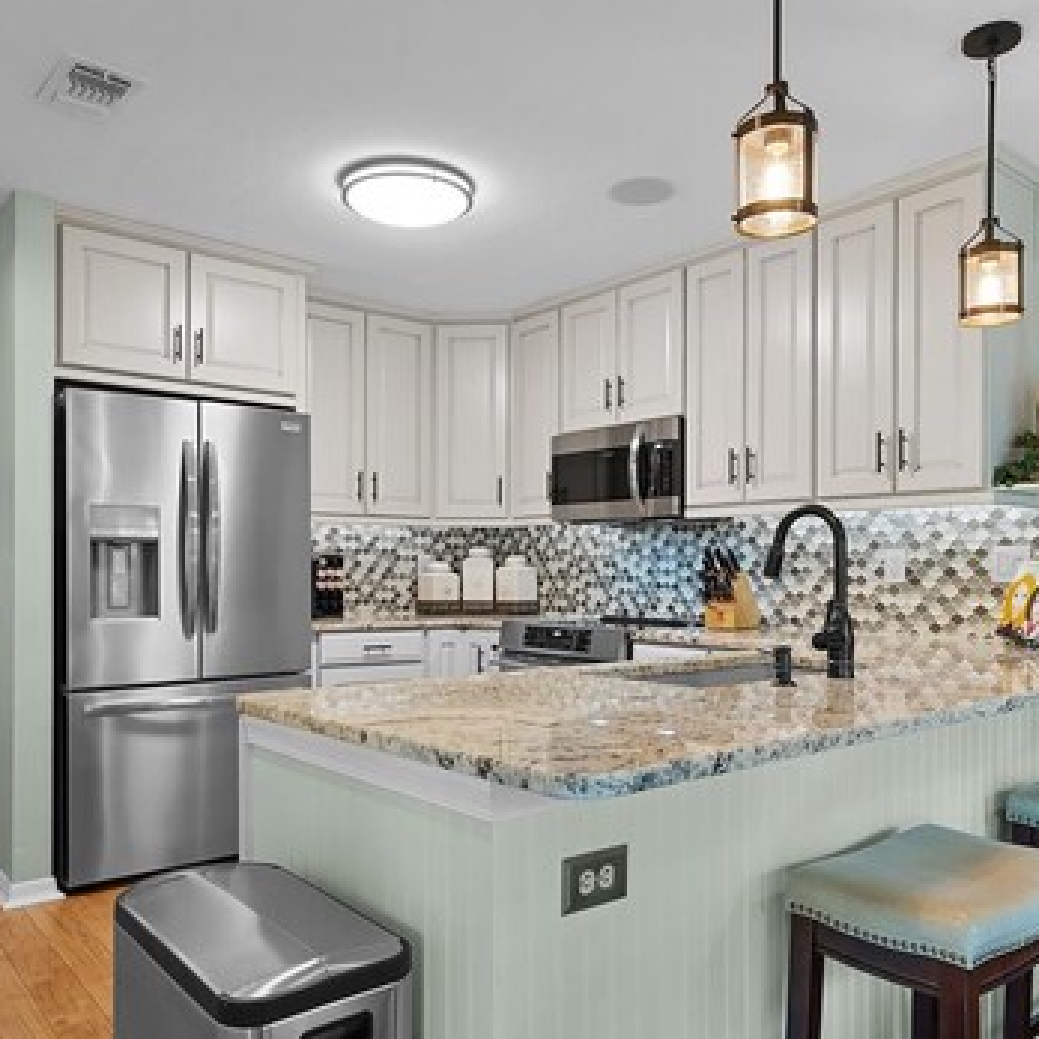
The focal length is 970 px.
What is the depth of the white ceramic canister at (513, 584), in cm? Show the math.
Opposite edges: (516, 554), (516, 615)
True size ≈ 32.9 cm
Size in the image = 615 − 554 = 61 px
Distance = focal length × true size ÷ size in the image = 970 × 32.9 ÷ 61 = 523.2 cm
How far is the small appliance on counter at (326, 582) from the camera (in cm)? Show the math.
Opposite edges: (329, 553), (329, 618)
True size ≈ 33.0 cm
Size in the image = 618 − 553 = 65 px
Distance = focal length × true size ÷ size in the image = 970 × 33.0 ÷ 65 = 492.5 cm
